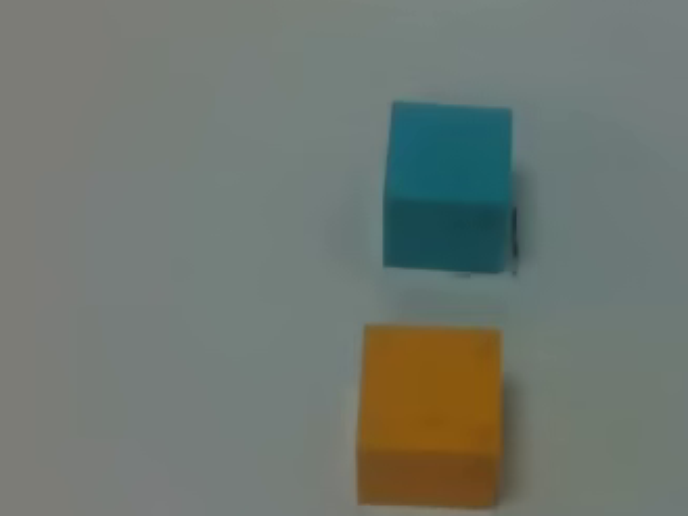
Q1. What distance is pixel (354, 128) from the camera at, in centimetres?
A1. 46.9 centimetres

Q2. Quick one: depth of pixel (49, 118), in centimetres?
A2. 47.3 centimetres

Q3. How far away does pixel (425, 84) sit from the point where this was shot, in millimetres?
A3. 482 millimetres

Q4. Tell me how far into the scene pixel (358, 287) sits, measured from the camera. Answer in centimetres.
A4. 42.7 centimetres

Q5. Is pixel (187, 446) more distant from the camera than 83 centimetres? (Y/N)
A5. N

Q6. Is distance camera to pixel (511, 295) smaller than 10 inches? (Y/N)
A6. N

